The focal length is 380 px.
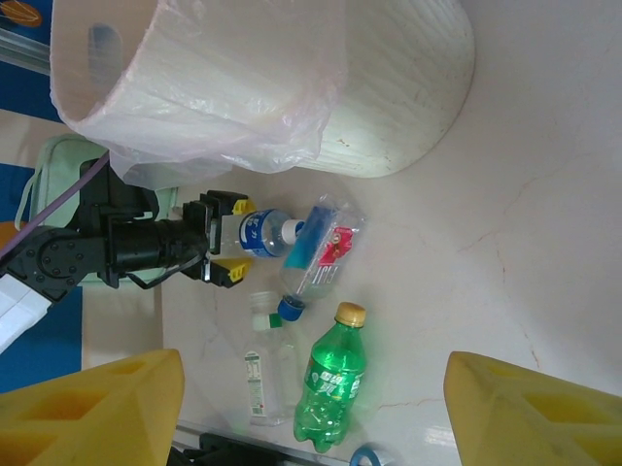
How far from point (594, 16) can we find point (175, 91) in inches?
13.05

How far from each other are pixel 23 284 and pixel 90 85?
7.31 inches

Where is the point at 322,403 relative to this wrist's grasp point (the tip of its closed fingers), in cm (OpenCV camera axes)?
(1.2, 14.5, 30.6)

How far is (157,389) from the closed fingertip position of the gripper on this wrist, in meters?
0.036

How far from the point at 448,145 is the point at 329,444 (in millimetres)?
343

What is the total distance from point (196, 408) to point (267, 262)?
31.4cm

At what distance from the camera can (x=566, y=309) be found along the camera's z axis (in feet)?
0.988

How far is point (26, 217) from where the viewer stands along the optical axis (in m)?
0.619

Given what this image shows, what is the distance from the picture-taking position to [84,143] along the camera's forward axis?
634 millimetres

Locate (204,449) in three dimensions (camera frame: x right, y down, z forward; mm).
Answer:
(-170, 352, 614)

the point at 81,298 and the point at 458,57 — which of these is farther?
the point at 81,298

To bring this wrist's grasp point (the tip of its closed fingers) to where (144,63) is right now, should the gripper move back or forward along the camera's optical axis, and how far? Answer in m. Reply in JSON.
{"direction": "forward", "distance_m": 0.089}

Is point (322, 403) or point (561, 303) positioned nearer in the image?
point (561, 303)

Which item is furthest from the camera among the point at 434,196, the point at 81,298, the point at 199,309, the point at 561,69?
the point at 81,298

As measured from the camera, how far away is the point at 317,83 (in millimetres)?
224

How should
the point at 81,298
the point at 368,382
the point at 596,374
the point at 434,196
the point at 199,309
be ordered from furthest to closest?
1. the point at 81,298
2. the point at 199,309
3. the point at 368,382
4. the point at 434,196
5. the point at 596,374

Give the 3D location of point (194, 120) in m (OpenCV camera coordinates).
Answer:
(-0.067, -0.066, 0.223)

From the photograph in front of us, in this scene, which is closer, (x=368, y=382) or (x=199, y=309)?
(x=368, y=382)

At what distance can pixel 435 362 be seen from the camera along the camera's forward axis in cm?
37.2

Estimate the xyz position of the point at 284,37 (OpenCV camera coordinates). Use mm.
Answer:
(-13, -101, 197)

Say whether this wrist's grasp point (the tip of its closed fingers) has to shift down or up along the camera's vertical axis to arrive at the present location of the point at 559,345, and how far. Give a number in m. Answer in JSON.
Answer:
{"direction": "down", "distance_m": 0.056}

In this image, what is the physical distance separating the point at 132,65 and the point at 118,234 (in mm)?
240

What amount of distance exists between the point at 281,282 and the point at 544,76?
38.0cm

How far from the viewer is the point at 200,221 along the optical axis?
18.16 inches

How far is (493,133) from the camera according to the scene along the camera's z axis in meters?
0.350

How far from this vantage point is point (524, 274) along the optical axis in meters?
0.324

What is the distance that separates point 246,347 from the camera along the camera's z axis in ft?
1.605
